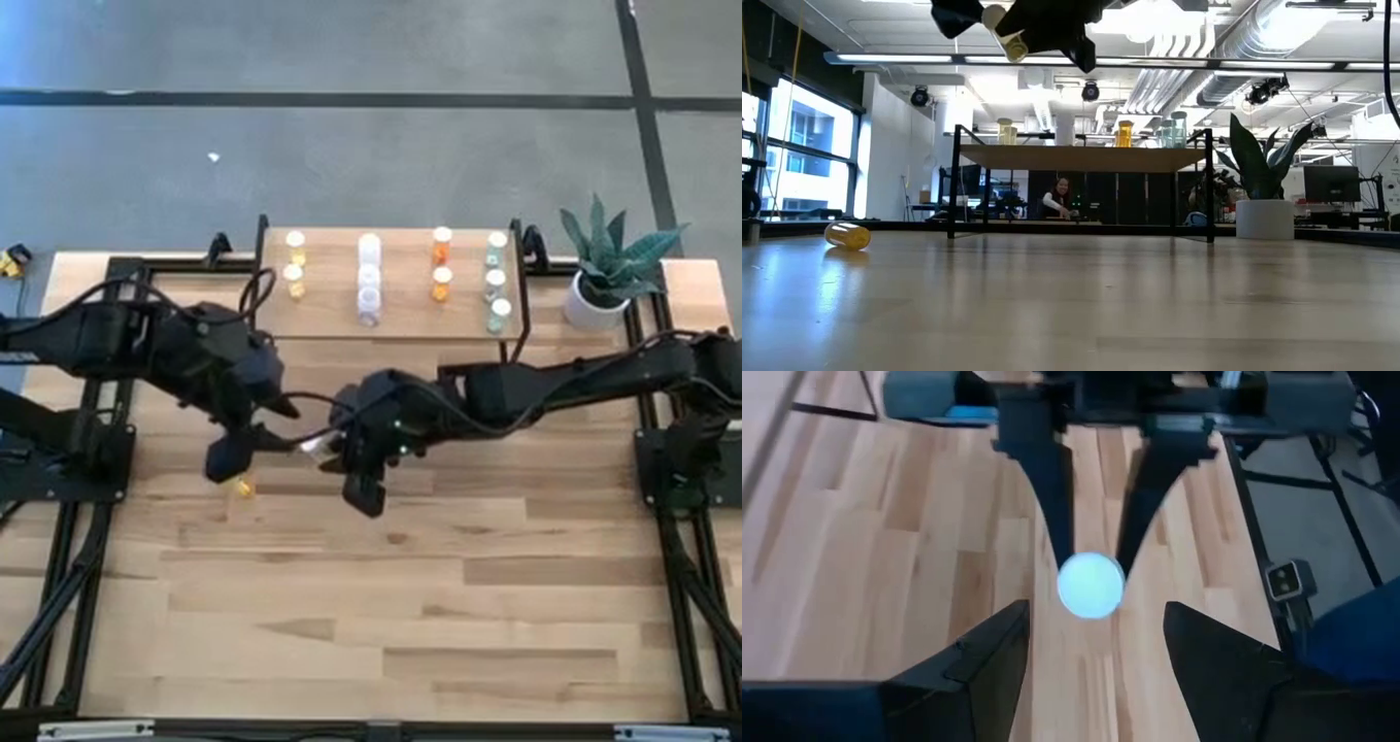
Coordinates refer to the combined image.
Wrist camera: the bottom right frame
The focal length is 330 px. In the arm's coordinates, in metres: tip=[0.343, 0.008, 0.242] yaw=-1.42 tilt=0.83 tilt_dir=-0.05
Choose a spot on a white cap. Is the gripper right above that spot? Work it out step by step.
White cap: pixel (1092, 586)
Spot straight below the gripper: (1028, 689)
Offset right in the picture ≈ -0.001 m
Offset up in the picture ≈ 0.015 m
Picture right, in the arm's axes = (cos(yaw), sin(yaw)) = (cos(-1.42), sin(-1.42)) = (0.150, -0.989)
Picture up, in the arm's axes = (-sin(yaw), cos(yaw)) = (0.989, 0.150)
Move = offset right × picture right + offset up × picture up = -0.001 × (0.150, -0.989) + 0.015 × (0.989, 0.150) = (0.015, 0.003) m
Target = tip + move = (0.343, 0.008) + (0.015, 0.003) = (0.358, 0.011) m
Length of the move = √(0.015² + 0.003²) = 0.015 m
Lined up (within 0.02 m)? 0.015 < 0.02, so yes
